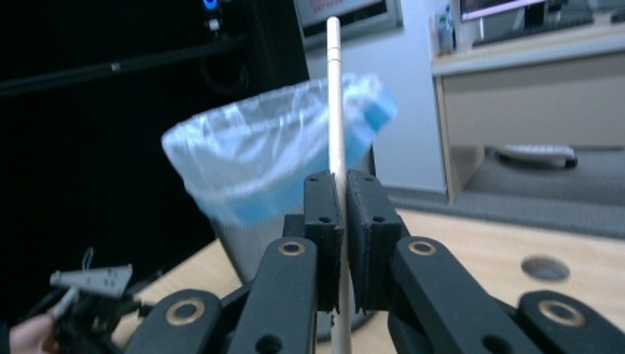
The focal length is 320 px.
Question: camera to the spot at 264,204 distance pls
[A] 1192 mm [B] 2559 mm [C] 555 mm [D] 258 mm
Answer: D

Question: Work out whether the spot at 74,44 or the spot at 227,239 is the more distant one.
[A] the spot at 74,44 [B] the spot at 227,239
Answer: A

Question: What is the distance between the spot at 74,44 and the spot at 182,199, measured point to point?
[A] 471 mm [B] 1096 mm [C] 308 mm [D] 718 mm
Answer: D

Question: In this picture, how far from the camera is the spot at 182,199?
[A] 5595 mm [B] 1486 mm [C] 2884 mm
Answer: B

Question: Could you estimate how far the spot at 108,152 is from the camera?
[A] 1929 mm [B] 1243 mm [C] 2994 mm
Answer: B

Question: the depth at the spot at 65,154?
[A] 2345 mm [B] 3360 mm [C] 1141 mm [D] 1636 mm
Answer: C

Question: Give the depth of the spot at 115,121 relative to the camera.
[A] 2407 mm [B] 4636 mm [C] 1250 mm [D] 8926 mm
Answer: C

